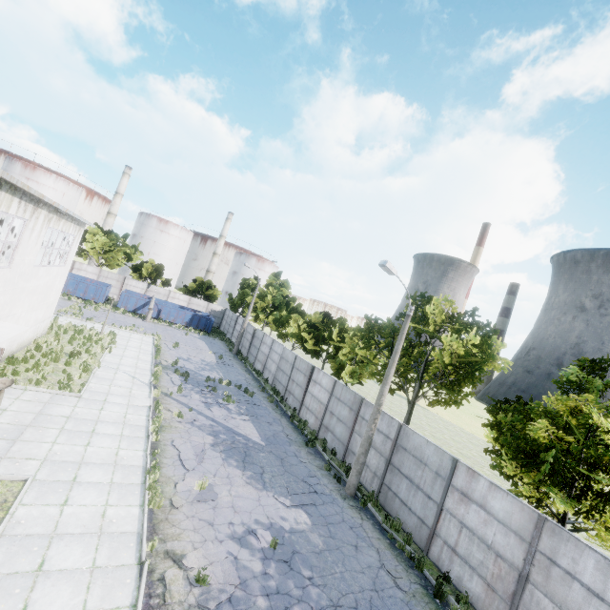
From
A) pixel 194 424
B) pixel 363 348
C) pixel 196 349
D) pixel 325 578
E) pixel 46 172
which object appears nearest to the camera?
pixel 325 578

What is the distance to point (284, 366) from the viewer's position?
84.5 feet

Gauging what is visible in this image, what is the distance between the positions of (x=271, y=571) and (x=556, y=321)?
301ft

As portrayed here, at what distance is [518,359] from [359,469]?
85028 millimetres

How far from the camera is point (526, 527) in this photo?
915 cm

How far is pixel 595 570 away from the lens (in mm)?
7742

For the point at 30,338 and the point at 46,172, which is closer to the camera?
the point at 30,338

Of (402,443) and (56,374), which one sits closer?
(402,443)

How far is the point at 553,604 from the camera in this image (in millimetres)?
8180

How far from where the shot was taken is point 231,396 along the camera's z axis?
20.3 meters

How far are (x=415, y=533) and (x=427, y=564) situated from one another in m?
1.11

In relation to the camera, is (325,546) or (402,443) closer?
(325,546)

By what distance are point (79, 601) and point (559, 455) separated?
42.8 ft

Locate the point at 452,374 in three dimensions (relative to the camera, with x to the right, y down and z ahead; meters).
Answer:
(7.73, 3.63, 16.02)

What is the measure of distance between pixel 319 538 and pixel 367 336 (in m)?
10.2

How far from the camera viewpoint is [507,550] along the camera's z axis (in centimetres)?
937

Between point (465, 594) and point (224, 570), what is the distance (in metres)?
7.99

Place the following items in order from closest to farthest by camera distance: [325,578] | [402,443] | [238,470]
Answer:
[325,578] → [238,470] → [402,443]

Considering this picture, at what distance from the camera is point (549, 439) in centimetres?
1100

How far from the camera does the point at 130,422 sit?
1346cm

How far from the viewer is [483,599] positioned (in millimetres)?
9492

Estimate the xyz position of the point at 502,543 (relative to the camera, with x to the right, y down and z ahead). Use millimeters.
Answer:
(6170, 7449, 9516)

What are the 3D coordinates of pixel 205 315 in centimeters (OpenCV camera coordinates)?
(-1506, 151, 4612)
